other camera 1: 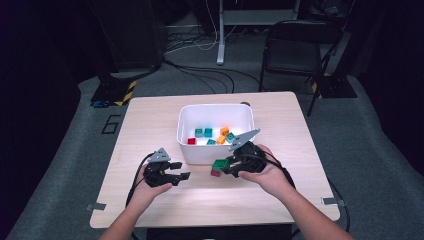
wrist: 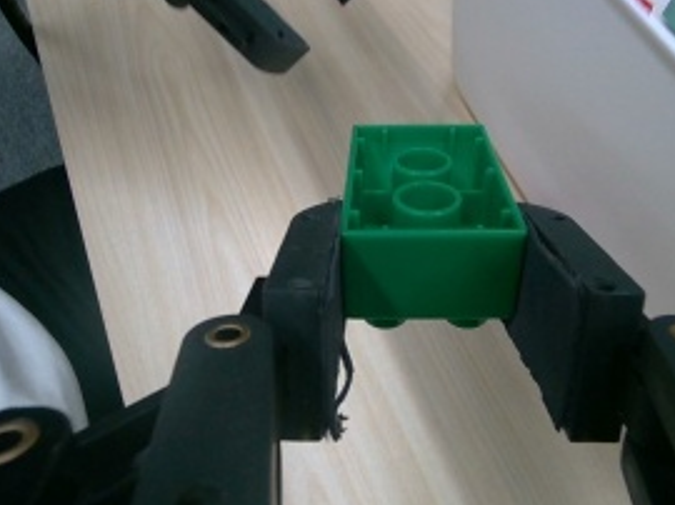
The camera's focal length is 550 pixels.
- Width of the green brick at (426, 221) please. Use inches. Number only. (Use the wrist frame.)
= 1.2
